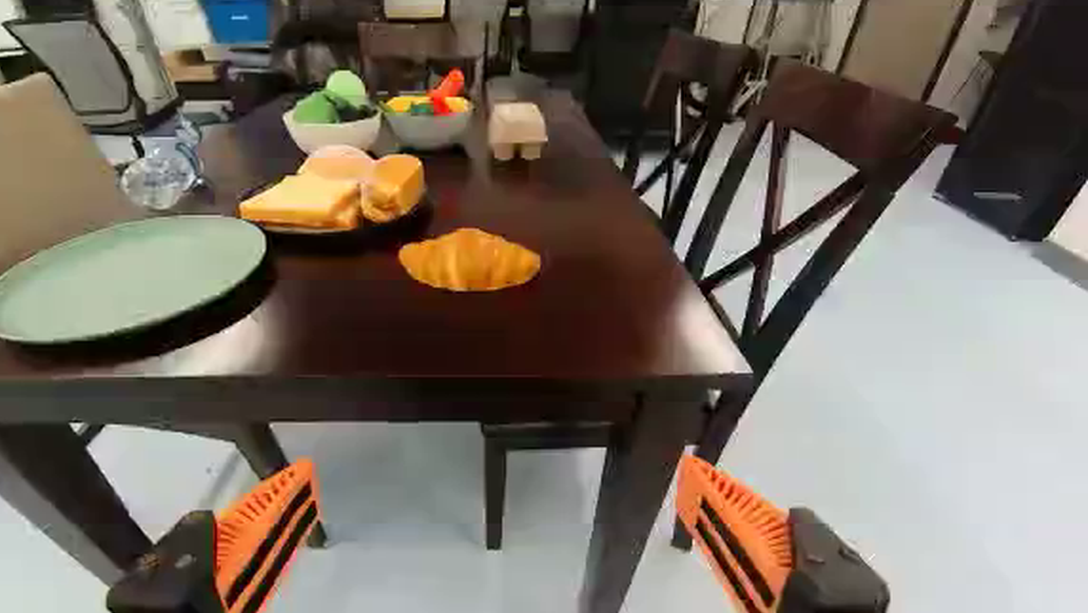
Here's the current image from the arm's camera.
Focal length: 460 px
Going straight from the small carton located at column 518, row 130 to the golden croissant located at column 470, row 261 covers 17.0 inches.
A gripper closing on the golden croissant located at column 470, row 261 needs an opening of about 2.4 inches.
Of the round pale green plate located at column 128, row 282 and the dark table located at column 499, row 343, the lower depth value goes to the dark table.
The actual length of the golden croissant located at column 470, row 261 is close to 5.7 inches.
